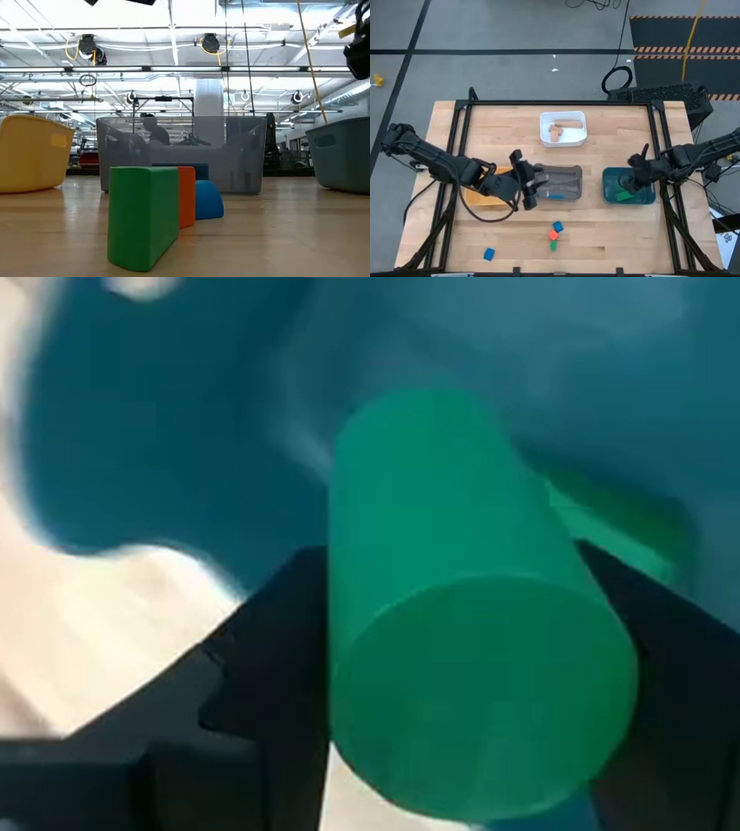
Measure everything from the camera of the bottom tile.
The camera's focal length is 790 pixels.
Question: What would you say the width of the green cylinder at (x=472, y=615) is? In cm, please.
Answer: Roughly 2.7 cm.

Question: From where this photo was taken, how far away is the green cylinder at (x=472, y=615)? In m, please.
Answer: Roughly 0.071 m.

